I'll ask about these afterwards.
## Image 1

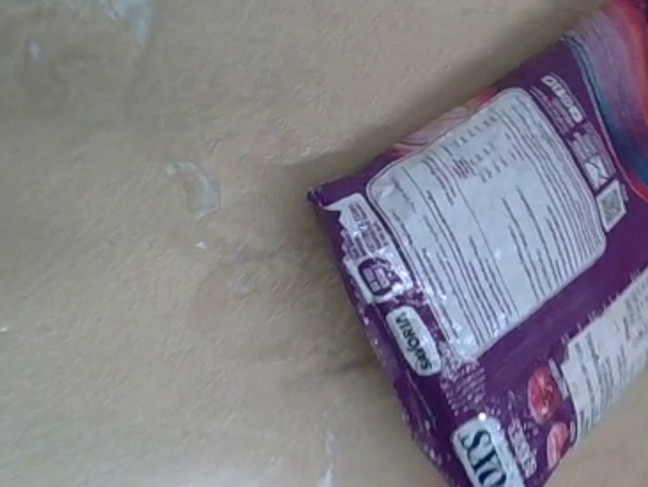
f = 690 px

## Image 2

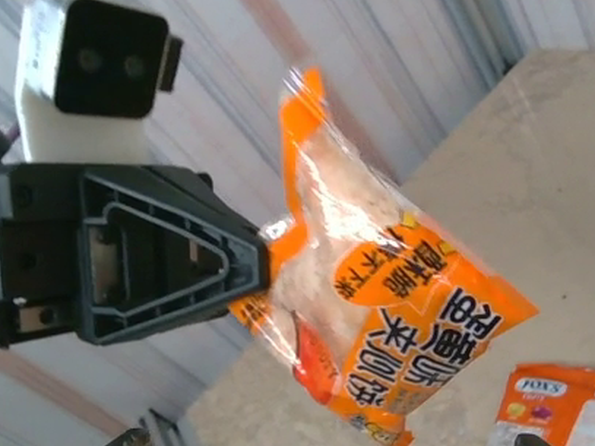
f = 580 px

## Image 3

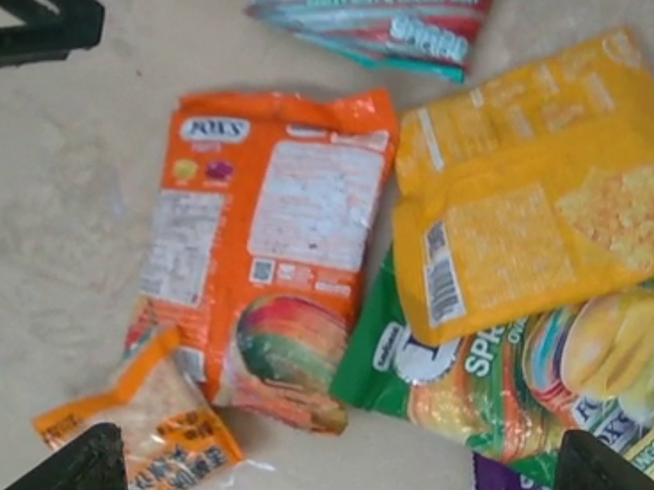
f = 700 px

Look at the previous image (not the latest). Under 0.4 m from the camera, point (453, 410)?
No

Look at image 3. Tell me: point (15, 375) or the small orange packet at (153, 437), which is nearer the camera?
The small orange packet at (153, 437)

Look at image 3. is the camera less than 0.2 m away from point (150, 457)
No

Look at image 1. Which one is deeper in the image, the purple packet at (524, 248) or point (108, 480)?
The purple packet at (524, 248)

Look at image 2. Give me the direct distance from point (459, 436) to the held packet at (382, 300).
Approx. 0.405 m

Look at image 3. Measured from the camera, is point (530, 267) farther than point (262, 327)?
No

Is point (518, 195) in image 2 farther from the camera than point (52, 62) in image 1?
Yes

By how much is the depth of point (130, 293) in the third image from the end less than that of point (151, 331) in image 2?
0.052 m

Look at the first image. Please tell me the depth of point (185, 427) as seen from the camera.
Approx. 0.163 m

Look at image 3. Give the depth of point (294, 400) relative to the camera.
Approx. 0.337 m

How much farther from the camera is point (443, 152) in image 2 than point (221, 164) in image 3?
0.422 m

